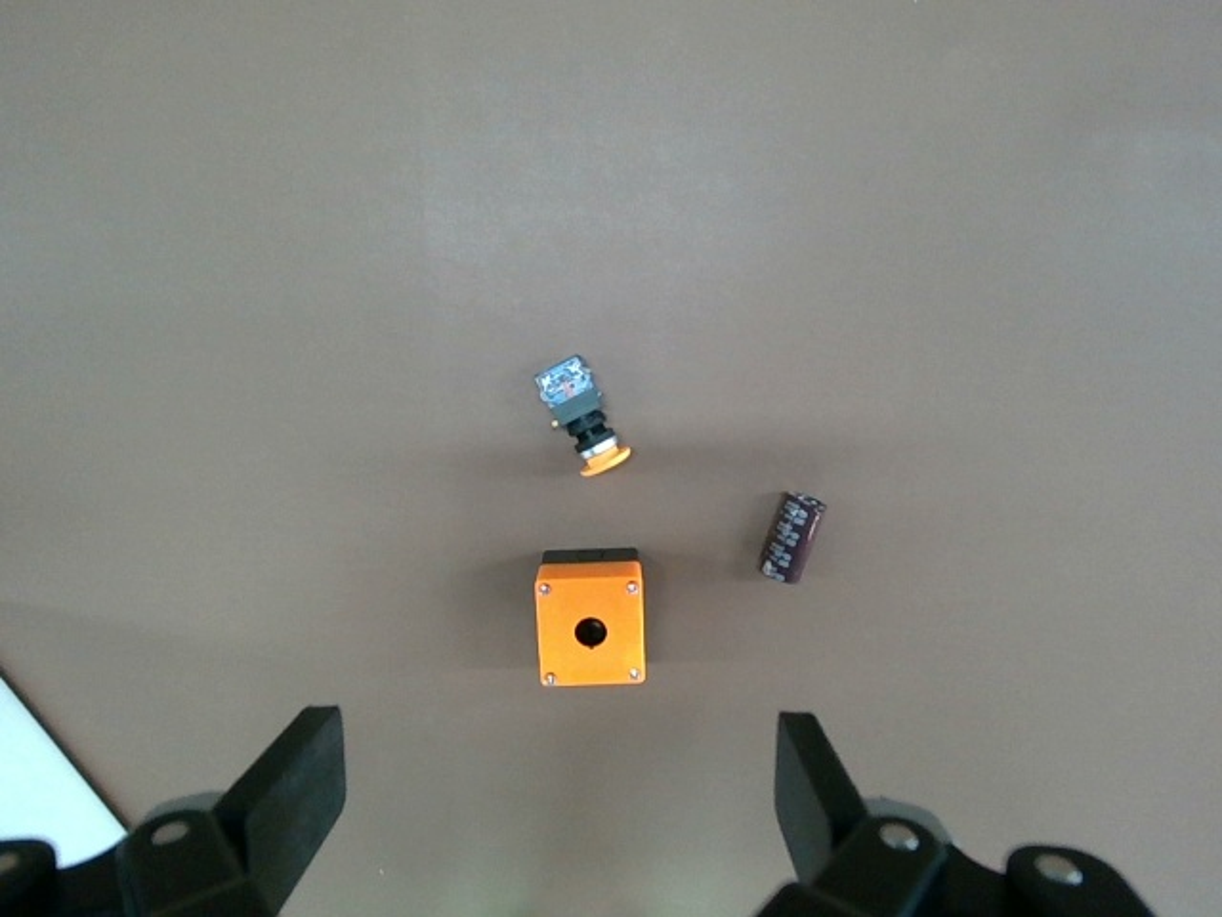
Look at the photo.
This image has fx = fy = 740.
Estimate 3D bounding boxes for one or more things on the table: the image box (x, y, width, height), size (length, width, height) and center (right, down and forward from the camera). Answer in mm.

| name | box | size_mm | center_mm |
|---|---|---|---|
| orange box | [535, 548, 112, 138] | [83, 71, 61] | [-15, 109, 530] |
| black cylindrical capacitor | [760, 491, 67, 94] | [63, 29, 26] | [130, 55, 538] |

